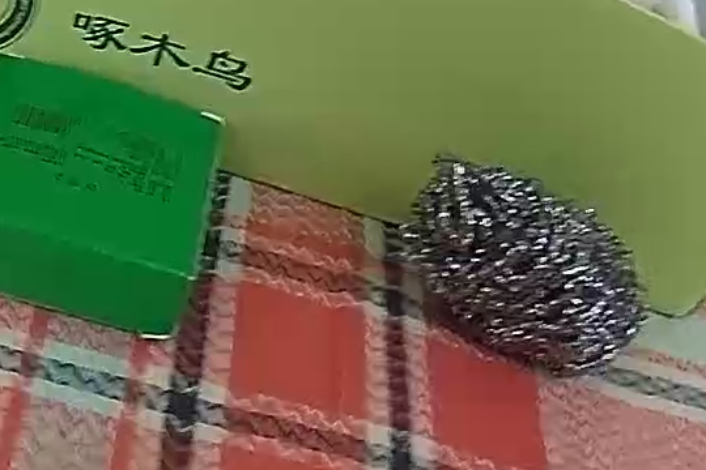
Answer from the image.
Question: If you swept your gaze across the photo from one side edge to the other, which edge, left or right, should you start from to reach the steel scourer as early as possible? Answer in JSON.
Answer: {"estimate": "right"}

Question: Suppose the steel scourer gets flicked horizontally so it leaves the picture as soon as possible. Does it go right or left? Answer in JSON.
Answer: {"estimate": "right"}

